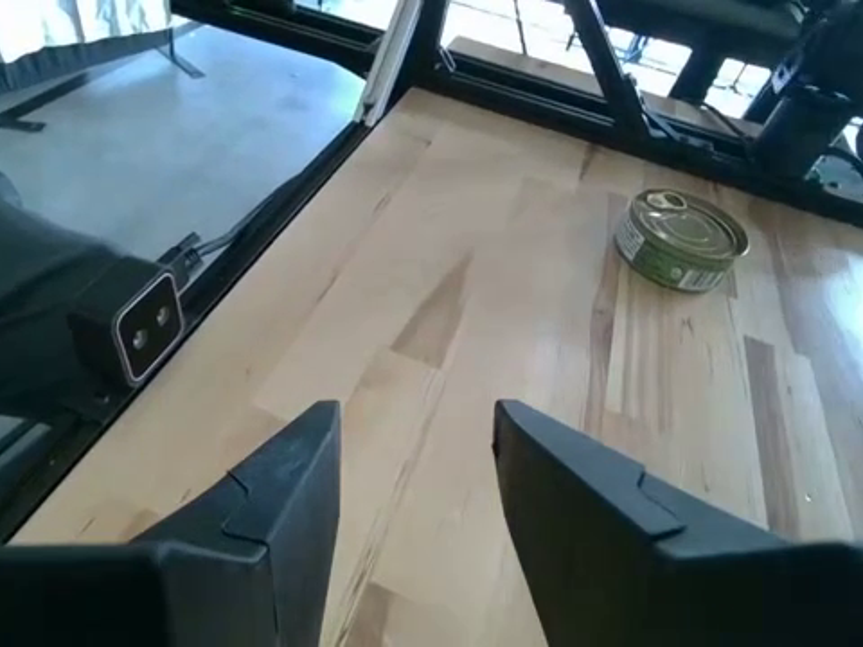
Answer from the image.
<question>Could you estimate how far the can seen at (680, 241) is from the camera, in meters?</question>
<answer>0.404m</answer>
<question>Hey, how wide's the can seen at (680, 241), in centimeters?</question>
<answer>7.7cm</answer>
